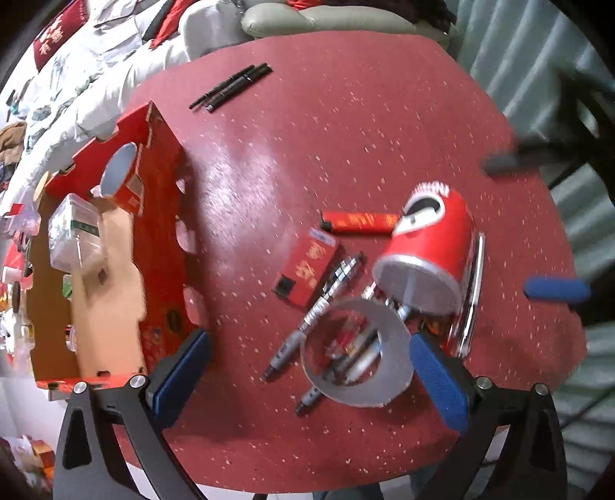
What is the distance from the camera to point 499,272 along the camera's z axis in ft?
0.661

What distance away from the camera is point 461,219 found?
6.07 inches

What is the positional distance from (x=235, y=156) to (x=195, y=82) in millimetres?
258

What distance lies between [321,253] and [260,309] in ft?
0.249

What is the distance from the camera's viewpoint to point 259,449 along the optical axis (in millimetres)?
171

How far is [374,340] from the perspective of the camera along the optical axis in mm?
195

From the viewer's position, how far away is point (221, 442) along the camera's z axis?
172mm

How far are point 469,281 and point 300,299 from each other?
17.3cm

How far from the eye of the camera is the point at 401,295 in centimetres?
18.7

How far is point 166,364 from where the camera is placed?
0.074 metres

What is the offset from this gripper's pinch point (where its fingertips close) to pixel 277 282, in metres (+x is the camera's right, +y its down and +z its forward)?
(-0.026, -0.014, 0.078)

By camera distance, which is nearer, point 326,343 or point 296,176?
point 326,343

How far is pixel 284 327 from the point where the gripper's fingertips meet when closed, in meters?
0.082

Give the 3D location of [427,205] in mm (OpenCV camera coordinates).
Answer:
(93, -41, 162)

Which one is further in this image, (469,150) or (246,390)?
(469,150)

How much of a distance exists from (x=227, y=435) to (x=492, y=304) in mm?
310

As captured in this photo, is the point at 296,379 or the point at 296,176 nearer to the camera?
the point at 296,379

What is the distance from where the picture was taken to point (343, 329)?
0.200 metres

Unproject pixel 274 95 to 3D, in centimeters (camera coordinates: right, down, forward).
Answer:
(-4.9, -24.4, 28.4)

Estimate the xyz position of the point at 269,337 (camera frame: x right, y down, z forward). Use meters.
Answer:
(-0.035, 0.071, 0.204)

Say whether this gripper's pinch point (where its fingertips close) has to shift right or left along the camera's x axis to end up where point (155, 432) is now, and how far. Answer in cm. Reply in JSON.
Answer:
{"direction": "left", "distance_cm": 4.3}

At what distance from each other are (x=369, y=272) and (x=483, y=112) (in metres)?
0.361

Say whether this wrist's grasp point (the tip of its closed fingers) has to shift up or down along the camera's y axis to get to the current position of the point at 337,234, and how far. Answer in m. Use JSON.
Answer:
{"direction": "up", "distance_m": 0.058}

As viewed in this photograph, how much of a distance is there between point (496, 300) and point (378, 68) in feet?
1.288

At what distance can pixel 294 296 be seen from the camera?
205mm
